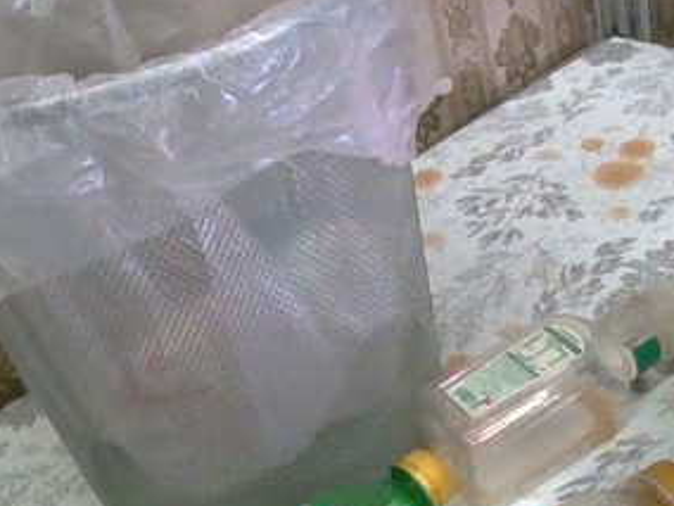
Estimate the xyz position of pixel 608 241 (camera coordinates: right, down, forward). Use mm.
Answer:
(193, -9, 644)

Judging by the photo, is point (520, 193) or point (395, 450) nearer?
point (395, 450)

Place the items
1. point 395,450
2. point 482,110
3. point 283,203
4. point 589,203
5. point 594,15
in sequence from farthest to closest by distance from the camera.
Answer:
point 594,15, point 482,110, point 589,203, point 395,450, point 283,203

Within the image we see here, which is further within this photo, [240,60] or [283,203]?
[283,203]

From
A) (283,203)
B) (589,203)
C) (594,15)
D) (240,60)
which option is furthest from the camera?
(594,15)

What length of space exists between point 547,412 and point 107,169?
0.255 meters

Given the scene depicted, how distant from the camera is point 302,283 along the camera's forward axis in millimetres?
406

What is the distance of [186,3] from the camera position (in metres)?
0.549

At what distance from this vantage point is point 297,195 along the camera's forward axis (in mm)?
380

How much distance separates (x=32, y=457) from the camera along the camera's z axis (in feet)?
2.013

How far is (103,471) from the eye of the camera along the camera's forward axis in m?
0.487

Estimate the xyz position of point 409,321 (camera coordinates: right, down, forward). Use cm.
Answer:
(3.7, 3.4, 46.8)

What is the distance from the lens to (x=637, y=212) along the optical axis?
26.08 inches

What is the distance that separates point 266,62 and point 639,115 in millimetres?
531

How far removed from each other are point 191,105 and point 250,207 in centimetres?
5.5

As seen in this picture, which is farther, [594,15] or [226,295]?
[594,15]

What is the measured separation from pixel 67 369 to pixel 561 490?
0.253 meters

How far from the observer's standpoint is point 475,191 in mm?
742

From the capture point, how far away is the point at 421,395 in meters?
0.491

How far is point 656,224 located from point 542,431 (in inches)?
9.62

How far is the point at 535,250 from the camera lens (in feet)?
2.160

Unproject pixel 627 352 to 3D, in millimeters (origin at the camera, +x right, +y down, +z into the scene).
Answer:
(159, 54, 499)

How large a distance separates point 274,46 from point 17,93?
0.089 m
